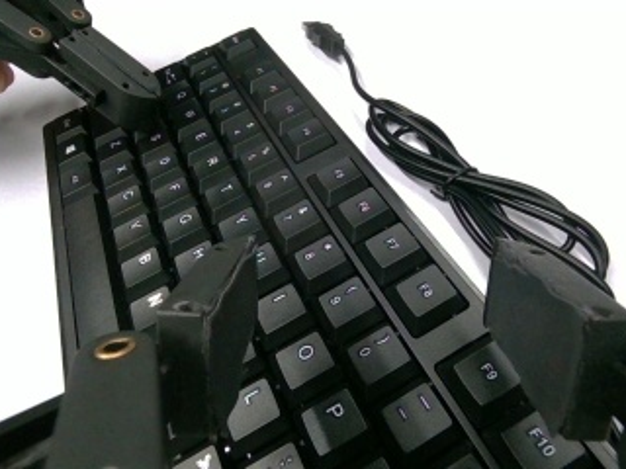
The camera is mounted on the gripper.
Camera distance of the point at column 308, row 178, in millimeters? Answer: Roughly 165 mm.
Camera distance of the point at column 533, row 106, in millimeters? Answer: Roughly 191 mm.
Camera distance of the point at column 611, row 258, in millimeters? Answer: Roughly 141 mm.
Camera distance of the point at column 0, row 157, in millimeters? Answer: Roughly 250 mm.
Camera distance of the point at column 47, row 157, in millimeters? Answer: Roughly 217 mm.
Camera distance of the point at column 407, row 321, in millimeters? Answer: Roughly 123 mm.
